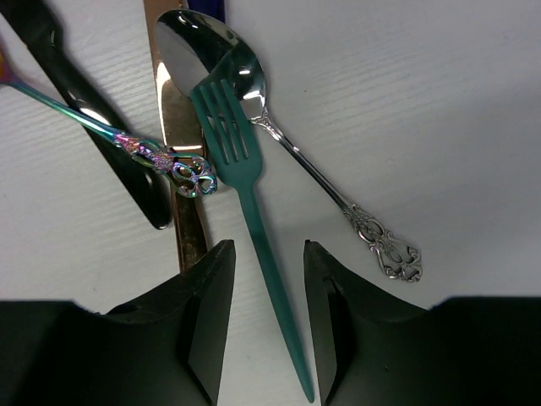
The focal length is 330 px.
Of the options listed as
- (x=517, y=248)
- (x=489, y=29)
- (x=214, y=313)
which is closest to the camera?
(x=214, y=313)

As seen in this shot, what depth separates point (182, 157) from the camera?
0.15 meters

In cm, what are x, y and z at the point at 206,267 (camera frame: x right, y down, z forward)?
(-2.0, 2.1, 10.7)

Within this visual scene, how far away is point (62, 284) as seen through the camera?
7.06 inches

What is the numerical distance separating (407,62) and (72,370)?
0.15m

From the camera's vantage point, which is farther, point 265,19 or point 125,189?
point 125,189

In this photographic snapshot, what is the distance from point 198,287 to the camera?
9.0cm

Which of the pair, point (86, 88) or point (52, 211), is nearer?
point (86, 88)

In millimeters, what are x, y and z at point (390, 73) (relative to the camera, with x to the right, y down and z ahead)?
(53, -55, 143)

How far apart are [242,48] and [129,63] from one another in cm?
5.4

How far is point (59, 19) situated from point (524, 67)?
0.662ft

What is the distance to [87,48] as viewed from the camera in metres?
0.15

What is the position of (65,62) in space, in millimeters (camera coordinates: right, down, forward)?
(-90, -62, 146)

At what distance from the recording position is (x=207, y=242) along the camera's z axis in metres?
0.17

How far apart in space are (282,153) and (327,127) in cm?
2.3

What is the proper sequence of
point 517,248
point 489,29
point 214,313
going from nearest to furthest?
1. point 214,313
2. point 489,29
3. point 517,248

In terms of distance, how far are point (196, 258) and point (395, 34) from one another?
136 mm

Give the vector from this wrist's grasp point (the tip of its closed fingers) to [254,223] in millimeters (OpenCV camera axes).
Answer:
(-6, -10, 9)

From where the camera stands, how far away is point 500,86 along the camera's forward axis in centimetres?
14.1

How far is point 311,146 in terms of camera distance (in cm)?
15.3

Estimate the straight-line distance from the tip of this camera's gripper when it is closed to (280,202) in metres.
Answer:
0.02

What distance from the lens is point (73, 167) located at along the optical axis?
16.3 centimetres

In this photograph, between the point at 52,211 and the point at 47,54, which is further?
the point at 52,211

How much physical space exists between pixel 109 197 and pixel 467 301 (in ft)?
0.54

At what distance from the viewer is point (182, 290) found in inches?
3.48

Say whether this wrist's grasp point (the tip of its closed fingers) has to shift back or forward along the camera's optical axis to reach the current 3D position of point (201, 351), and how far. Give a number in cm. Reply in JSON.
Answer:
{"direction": "back", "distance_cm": 6.7}

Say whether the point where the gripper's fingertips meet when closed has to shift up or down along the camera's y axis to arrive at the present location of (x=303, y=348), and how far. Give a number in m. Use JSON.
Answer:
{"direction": "down", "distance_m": 0.059}
